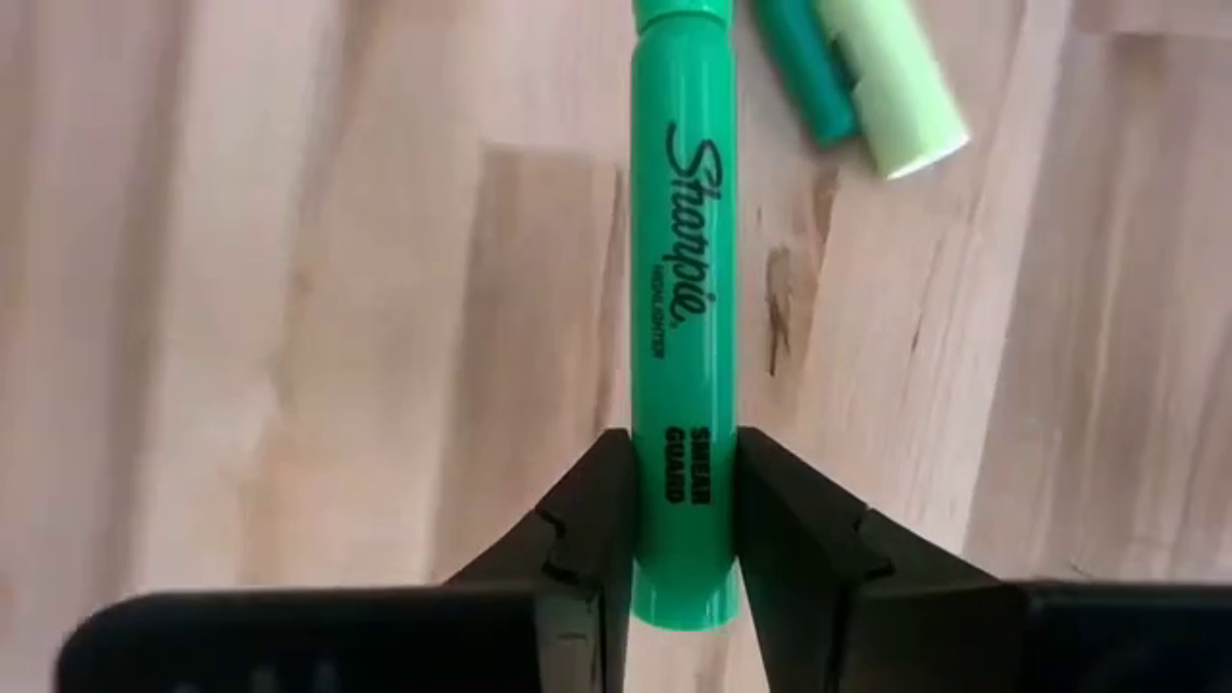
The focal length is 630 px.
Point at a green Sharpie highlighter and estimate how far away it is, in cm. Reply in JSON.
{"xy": [686, 586], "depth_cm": 9.6}
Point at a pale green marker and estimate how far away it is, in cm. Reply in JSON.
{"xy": [913, 126], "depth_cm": 13.2}
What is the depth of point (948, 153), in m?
0.143
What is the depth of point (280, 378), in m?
0.168
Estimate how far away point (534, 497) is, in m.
0.159
